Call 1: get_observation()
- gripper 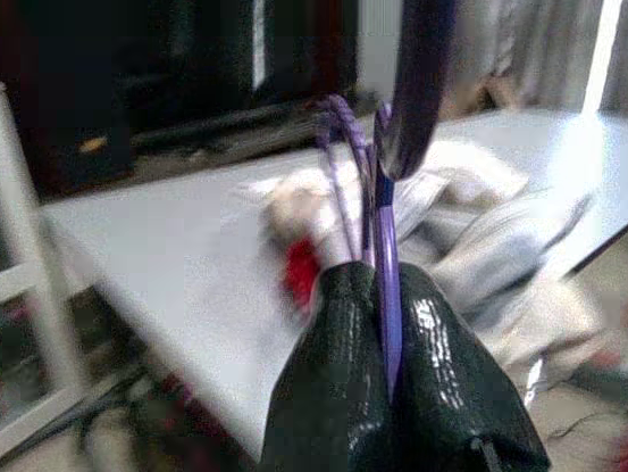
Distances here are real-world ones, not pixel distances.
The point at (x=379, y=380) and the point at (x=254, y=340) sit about 345 millimeters from each other.
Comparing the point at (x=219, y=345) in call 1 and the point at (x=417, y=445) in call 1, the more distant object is the point at (x=219, y=345) in call 1.
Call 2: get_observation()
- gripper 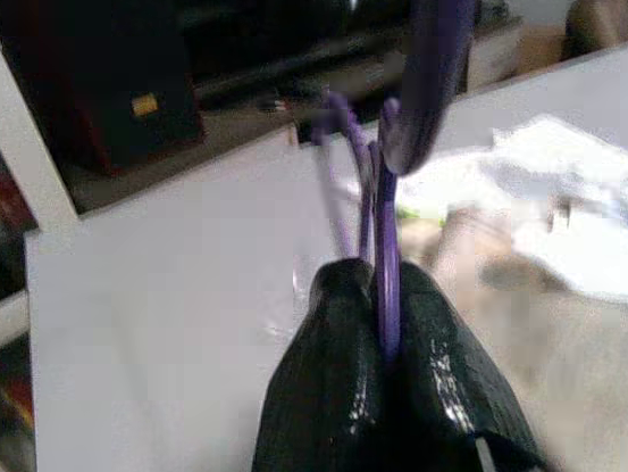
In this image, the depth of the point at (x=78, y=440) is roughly 246 millimeters.
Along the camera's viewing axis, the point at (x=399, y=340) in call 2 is 67 millimeters out.
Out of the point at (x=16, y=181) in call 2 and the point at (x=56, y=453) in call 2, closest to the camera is the point at (x=56, y=453) in call 2.
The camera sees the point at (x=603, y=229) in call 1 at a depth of 599 millimeters.
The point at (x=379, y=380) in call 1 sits 63 millimeters from the camera.
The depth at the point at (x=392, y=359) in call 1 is 66 millimeters.
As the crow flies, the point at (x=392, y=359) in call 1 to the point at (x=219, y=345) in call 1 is 347 millimeters.
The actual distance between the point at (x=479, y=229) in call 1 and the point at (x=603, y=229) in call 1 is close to 296 millimeters.
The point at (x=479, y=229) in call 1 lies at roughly 418 millimeters from the camera.
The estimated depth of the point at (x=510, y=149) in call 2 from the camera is 468 millimeters.
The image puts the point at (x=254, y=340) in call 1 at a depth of 396 millimeters.
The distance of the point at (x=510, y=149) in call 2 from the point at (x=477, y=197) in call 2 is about 116 millimeters.
